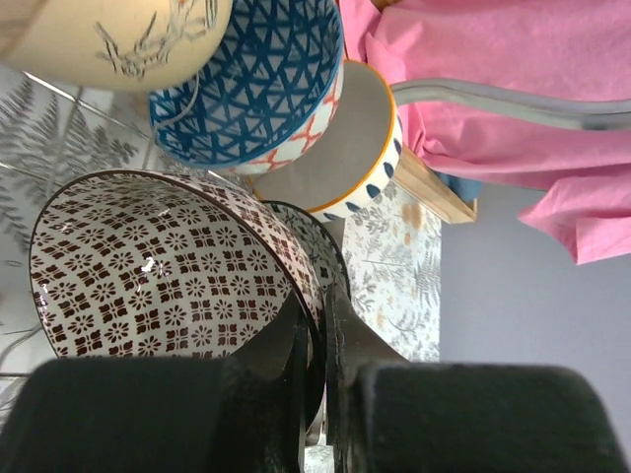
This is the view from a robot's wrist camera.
1. Does the camera see point (261, 45) from a shorter distance than point (114, 268)?
no
2. Please identify which of point (29, 50) and point (130, 81) is nearest the camera.
point (29, 50)
3. which of point (74, 97) and point (306, 229) does the camera see from farther away
point (74, 97)
